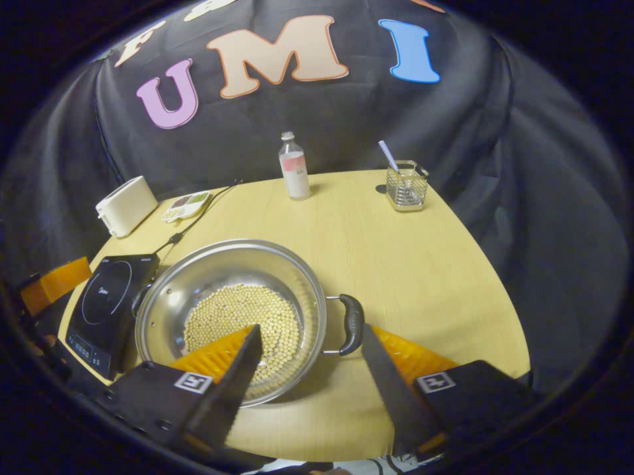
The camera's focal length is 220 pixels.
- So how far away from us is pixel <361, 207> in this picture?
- 0.494 metres
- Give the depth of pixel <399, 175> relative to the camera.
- 0.411 metres
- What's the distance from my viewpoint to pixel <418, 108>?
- 0.463 metres
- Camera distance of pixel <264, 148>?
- 0.613 metres
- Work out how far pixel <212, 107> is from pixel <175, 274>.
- 0.571 metres
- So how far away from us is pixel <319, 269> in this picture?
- 0.359 metres
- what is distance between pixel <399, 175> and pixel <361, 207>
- 0.129 metres
